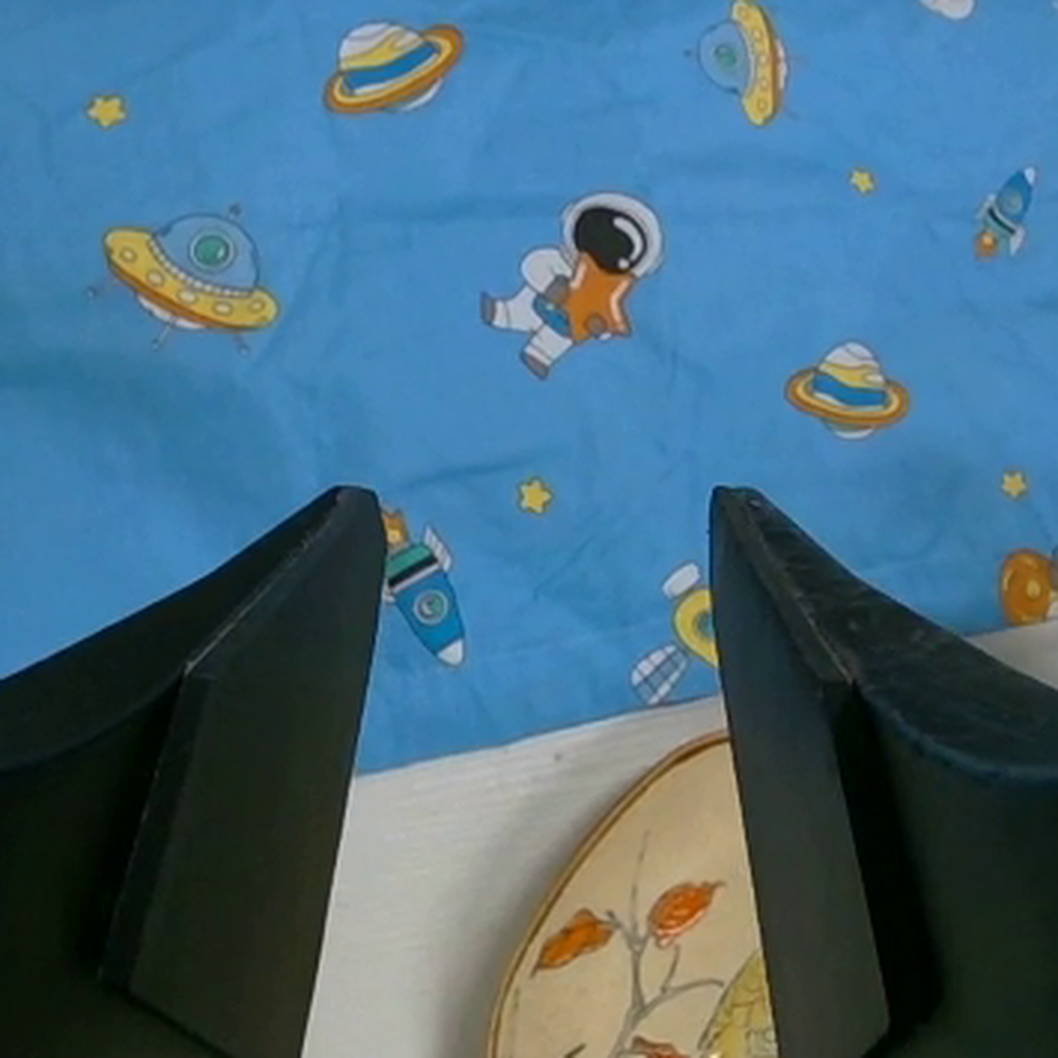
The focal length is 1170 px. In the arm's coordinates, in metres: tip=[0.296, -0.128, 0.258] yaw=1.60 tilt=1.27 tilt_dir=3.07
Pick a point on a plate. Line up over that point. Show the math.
Plate: at (621, 961)
Spot straight below the gripper: (330, 695)
Offset right in the image ≈ 0.095 m
Offset up in the image ≈ -0.080 m
Image right, in the arm's axes = (cos(yaw), sin(yaw)) = (cos(1.60), sin(1.60)) = (-0.029, 1.000)
Image up, in the arm's axes = (-sin(yaw), cos(yaw)) = (-1.000, -0.029)
Move = offset right × image right + offset up × image up = 0.095 × (-0.029, 1.000) + (-0.080) × (-1.000, -0.029) = (0.077, 0.097) m
Goal = tip + move = (0.296, -0.128) + (0.077, 0.097) = (0.373, -0.031) m
Distance to move = √(0.077² + 0.097²) = 0.124 m
Already lined up (within 0.02 m)? 0.124 ≥ 0.02, so no
